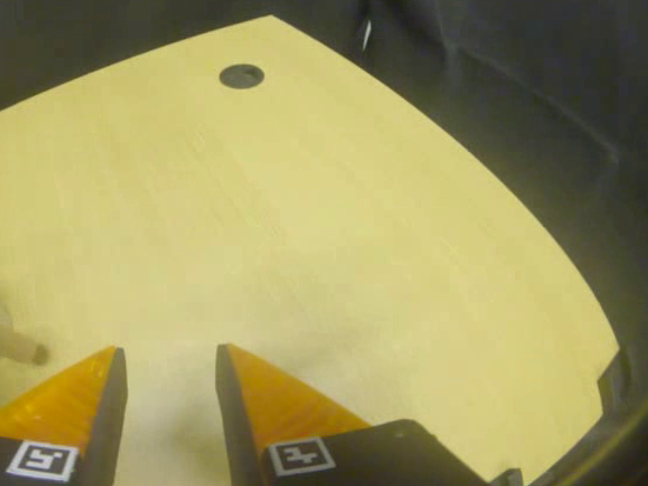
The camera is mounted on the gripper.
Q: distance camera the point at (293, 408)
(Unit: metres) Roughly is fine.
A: 0.11 m
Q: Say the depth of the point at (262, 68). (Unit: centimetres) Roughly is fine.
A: 44 cm
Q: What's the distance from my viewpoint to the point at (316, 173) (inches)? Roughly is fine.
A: 14 in
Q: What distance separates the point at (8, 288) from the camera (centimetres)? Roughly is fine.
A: 24 cm
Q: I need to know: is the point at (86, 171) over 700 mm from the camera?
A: No
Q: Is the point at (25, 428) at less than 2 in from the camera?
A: No
